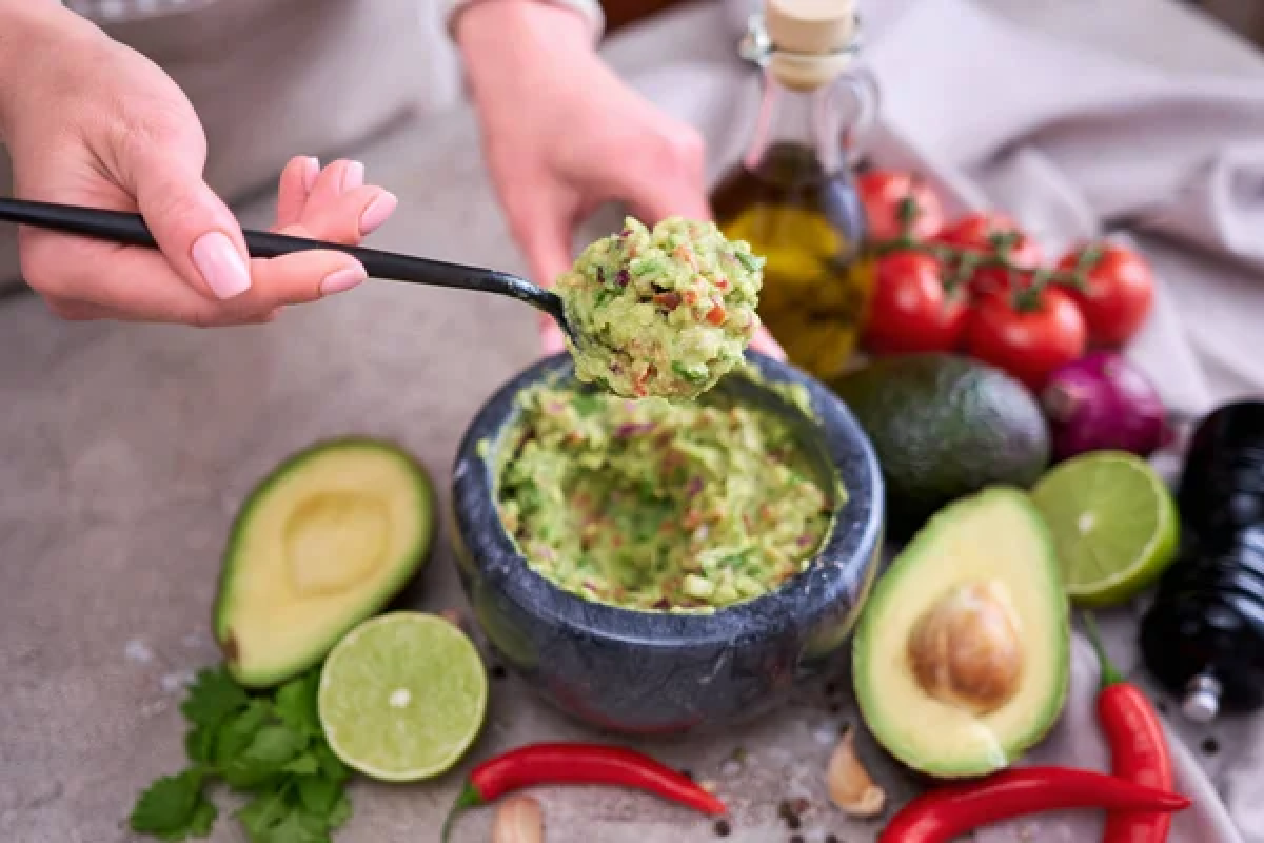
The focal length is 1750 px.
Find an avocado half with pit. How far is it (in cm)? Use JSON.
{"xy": [965, 639], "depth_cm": 57.1}
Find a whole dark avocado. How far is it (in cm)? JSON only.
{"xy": [944, 430], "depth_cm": 64.1}
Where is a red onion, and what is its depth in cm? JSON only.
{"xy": [1102, 407], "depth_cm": 68.8}
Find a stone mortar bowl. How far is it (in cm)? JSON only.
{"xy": [670, 643], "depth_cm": 53.6}
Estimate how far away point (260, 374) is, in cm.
72.1
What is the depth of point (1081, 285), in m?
0.74
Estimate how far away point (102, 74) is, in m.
0.51
